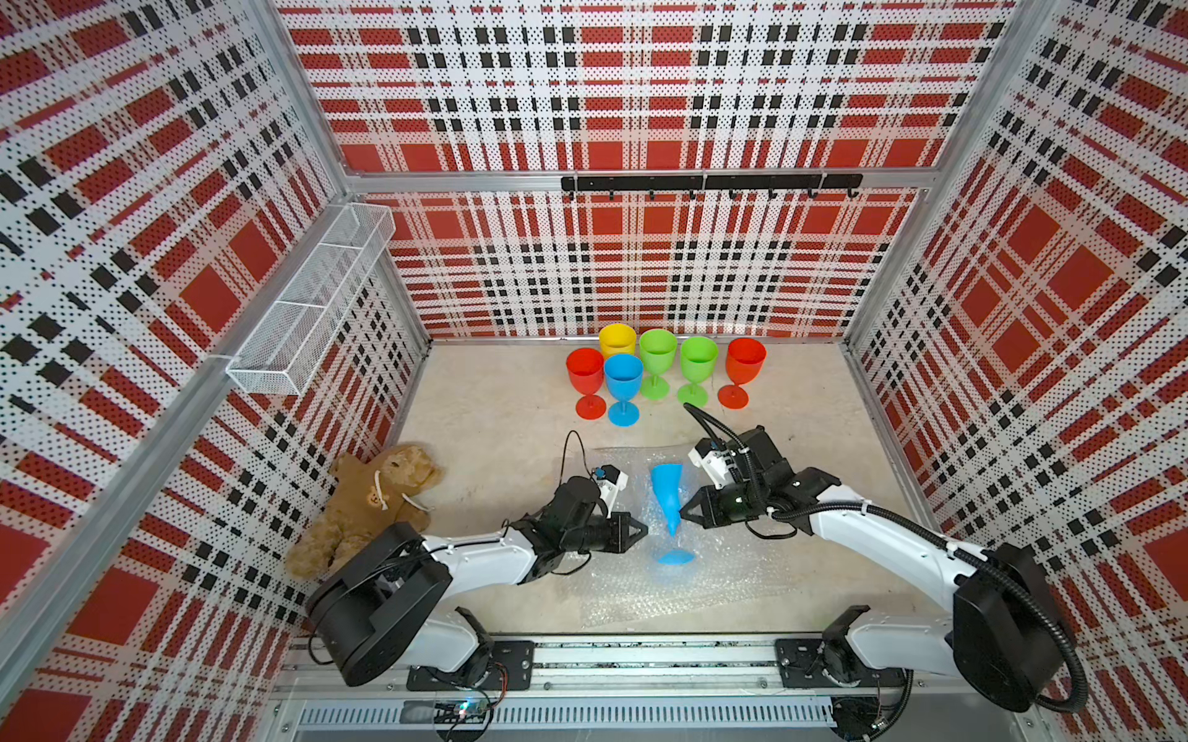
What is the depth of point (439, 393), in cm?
115.5
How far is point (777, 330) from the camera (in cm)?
127.0
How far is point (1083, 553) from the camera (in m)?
0.661
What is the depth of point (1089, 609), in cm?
65.2
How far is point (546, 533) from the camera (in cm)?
68.1
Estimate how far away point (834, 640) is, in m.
0.668
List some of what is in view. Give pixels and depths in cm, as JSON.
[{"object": "wrapped red glass bundle", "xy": [585, 366], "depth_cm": 96.3}, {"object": "green glass in bubble wrap", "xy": [659, 344], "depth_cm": 102.5}, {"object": "yellow plastic wine glass", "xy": [622, 337], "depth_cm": 106.0}]
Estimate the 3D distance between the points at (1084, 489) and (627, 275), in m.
0.919
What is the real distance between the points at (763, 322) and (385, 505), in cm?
101.5
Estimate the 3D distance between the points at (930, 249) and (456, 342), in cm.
118.1
